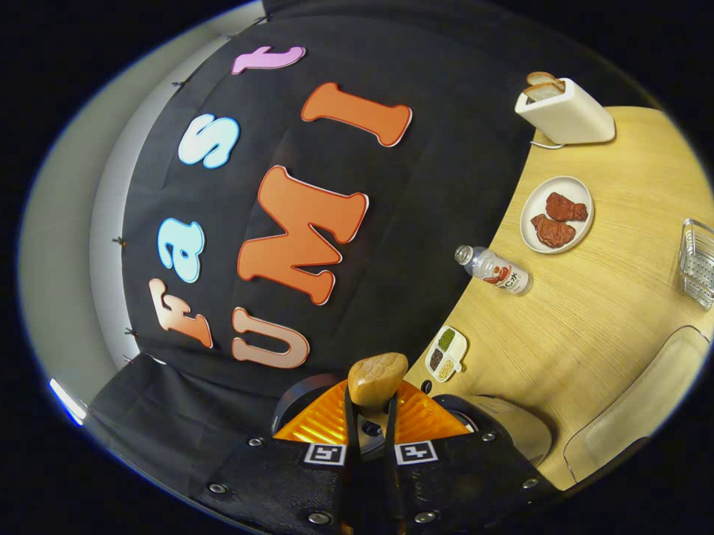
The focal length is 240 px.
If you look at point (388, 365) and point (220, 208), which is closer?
point (388, 365)

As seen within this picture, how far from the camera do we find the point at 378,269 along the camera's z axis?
679 millimetres

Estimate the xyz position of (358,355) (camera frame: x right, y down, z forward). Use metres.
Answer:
(0.002, 0.362, 0.808)

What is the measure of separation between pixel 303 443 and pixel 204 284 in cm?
81.6

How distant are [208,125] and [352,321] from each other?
88.2cm

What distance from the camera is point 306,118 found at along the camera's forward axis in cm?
52.0

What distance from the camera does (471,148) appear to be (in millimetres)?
543

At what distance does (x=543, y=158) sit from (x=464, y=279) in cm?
50.3

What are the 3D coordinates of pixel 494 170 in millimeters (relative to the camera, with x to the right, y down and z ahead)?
(403, -332, 565)

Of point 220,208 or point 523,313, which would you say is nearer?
point 523,313

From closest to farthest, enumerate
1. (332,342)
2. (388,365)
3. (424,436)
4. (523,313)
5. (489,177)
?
(424,436)
(388,365)
(523,313)
(489,177)
(332,342)

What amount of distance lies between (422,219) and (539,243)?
323 millimetres

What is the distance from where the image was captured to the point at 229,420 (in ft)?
2.243

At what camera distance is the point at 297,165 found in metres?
0.570

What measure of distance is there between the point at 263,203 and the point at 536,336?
75.7cm

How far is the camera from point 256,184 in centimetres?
58.8

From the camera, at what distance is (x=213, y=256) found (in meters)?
0.665

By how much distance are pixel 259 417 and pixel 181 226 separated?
0.908 m

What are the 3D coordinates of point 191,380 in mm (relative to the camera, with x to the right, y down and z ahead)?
(-827, 617, 826)

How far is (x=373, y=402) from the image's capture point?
0.347 feet

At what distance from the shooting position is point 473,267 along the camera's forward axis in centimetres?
42.0

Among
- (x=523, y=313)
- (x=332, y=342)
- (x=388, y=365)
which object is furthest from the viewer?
(x=332, y=342)

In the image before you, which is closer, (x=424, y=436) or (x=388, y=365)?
(x=424, y=436)
